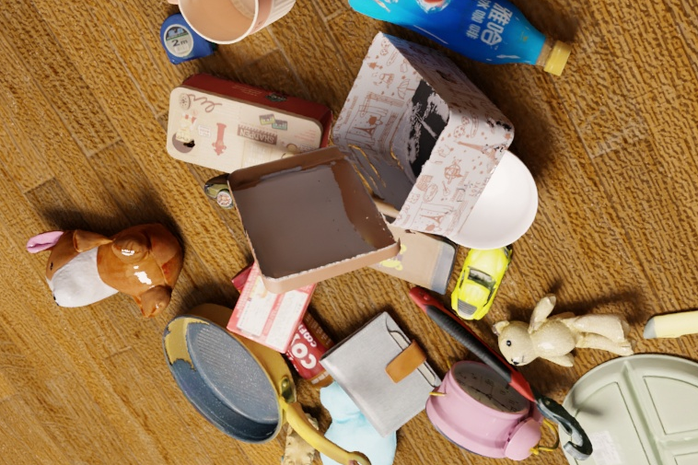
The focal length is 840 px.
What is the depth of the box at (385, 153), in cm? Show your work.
Endpoints: (229, 185), (513, 125)
Real size ≈ 28.0 cm
Size in pixels = √((513 − 229)² + (185 − 125)²) = 290 px
Distance from the camera = focal length × real size / size in pixels = 840 × 28.0 / 290 = 81.1 cm
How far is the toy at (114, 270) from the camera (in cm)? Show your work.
Endpoints: (27, 250), (178, 237)
Real size ≈ 18.9 cm
Size in pixels = √((178 − 27)² + (250 − 237)²) = 152 px
Distance from the camera = focal length × real size / size in pixels = 840 × 18.9 / 152 = 104.4 cm
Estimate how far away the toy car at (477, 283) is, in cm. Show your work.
Endpoints: (492, 249), (464, 319)
Real size ≈ 8.5 cm
Size in pixels = √((492 − 464)² + (319 − 249)²) = 75 px
Distance from the camera = focal length × real size / size in pixels = 840 × 8.5 / 75 = 95.2 cm
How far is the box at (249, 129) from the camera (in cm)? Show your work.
Endpoints: (169, 104), (328, 145)
Real size ≈ 18.1 cm
Size in pixels = √((328 − 169)² + (145 − 104)²) = 164 px
Distance from the camera = focal length × real size / size in pixels = 840 × 18.1 / 164 = 92.7 cm
